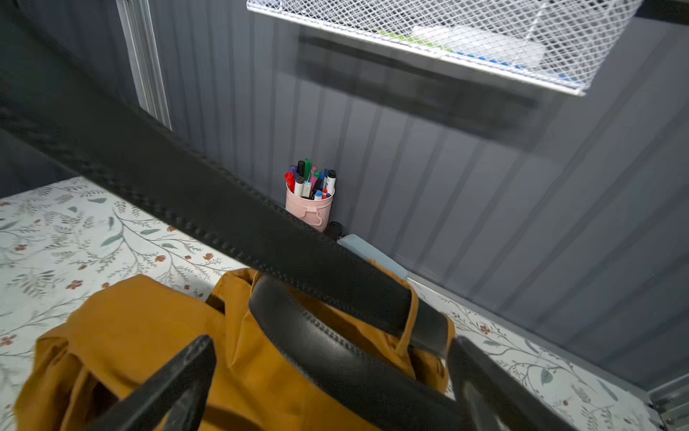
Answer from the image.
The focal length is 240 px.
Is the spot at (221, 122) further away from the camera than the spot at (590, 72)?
yes
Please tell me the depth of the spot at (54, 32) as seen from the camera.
46.0 centimeters
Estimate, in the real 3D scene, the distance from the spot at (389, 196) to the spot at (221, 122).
44.8 centimeters
